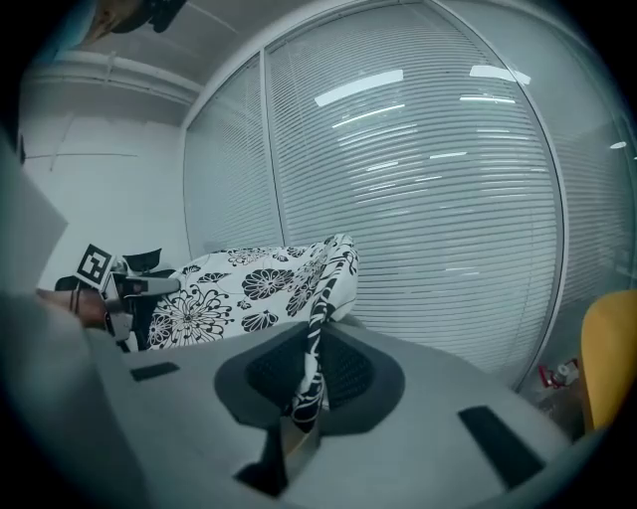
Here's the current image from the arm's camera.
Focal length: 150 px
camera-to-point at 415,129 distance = 11.1 inches
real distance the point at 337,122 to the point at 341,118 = 0.6 inches
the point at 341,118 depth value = 13.5 inches
